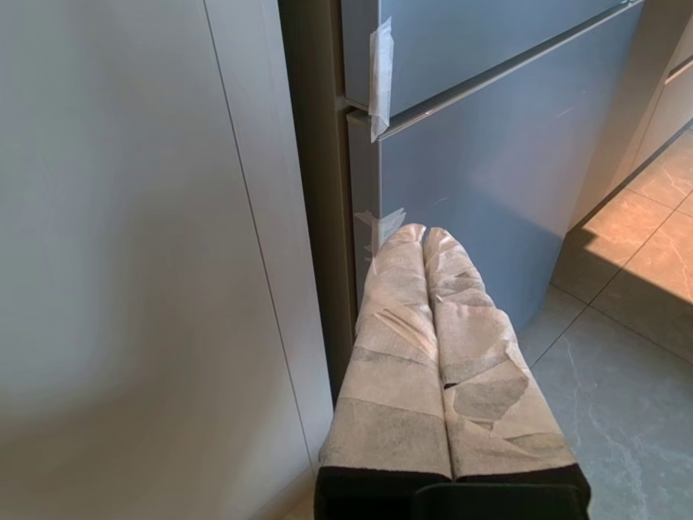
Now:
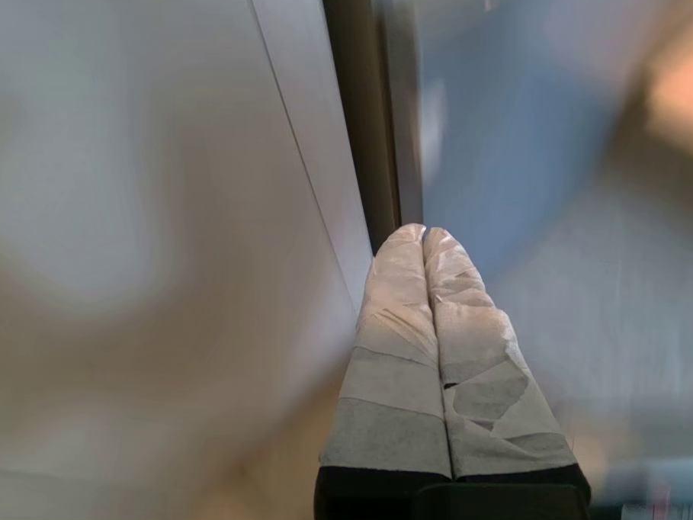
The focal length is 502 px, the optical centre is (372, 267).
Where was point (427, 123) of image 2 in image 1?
[386, 236]
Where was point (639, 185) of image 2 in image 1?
[585, 327]
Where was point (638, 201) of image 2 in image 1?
[586, 342]
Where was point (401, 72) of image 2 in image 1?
[363, 187]
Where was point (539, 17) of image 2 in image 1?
[486, 156]
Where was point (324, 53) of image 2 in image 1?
[293, 166]
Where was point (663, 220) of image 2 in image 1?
[611, 361]
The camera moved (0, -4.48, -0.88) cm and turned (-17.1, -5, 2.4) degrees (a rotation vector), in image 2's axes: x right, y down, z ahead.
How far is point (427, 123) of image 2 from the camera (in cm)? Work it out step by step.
Same point in image 1: (386, 236)
Lens distortion: small
Without the rotation = (386, 236) rotated by (17.1, 5, -2.4) degrees = (428, 76)
Shift in y = 76 - 123 = -47 px
Pixels from centre = 76 - 267 = -191 px
Depth = (focal length * move down - pixels from centre * move ahead) / shift = (502 * (-4.48) - (-191) * (-0.88)) / (-47) = (-2248.96 - 168.08) / (-47) = -2417.04 / (-47) = 51.4 cm
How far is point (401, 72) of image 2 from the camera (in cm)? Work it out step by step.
Same point in image 1: (363, 187)
Lens distortion: small
Without the rotation = (363, 187) rotated by (17.1, 5, -2.4) degrees = (401, 20)
Shift in y = 20 - 72 = -52 px
Pixels from centre = 20 - 267 = -247 px
Depth = (focal length * move down - pixels from centre * move ahead) / shift = (502 * (-4.48) - (-247) * (-0.88)) / (-52) = (-2248.96 - 217.36) / (-52) = -2466.32 / (-52) = 47.4 cm
